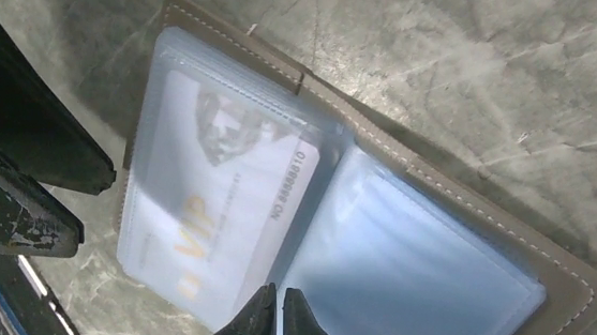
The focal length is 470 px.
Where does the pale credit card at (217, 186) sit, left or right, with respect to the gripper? left
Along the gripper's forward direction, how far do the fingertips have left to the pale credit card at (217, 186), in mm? 28
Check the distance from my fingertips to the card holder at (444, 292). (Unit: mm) 53
